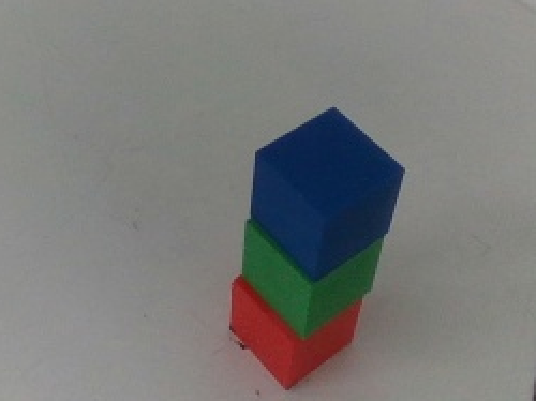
Give your best guess for how wide the blue cube near (329, 179) is.
Answer:
0.065 m
Depth to the green cube near (309, 303), please.
Answer:
0.468 m
Estimate depth: the blue cube near (329, 179).
Answer:
0.433 m
What's the z-distance of the red cube near (290, 357) from the camera?
Answer:
0.509 m
